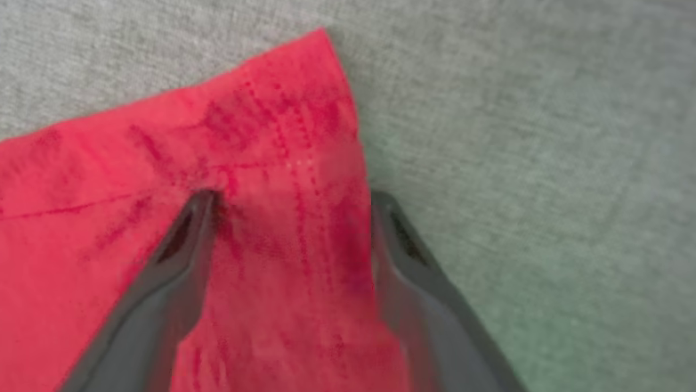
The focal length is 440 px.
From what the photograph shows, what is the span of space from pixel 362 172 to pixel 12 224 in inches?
3.41

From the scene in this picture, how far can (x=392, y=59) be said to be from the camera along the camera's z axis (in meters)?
0.084

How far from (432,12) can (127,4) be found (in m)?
0.061

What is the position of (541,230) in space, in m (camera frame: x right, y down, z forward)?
(0.038, 0.007, 0.092)

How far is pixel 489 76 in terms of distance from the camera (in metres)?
0.085

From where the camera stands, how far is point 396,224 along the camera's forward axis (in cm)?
8.7

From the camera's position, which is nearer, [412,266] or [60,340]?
[412,266]

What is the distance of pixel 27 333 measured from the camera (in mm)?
104

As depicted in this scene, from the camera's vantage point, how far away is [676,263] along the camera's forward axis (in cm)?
9.4

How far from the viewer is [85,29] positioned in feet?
0.273

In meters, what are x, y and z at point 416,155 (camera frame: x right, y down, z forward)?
(0.013, -0.008, 0.089)

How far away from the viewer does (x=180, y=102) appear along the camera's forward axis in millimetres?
85

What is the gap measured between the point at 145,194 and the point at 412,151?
59mm

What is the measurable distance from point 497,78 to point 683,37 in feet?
0.108

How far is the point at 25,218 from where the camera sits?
0.312 feet

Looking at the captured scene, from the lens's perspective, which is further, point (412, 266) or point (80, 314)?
point (80, 314)

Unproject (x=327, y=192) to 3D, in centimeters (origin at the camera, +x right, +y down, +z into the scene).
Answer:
(-0.5, -0.1, 9.1)

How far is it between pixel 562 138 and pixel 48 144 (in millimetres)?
107

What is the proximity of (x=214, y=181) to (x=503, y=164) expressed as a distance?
5.9 centimetres

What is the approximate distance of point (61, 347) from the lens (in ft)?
0.343
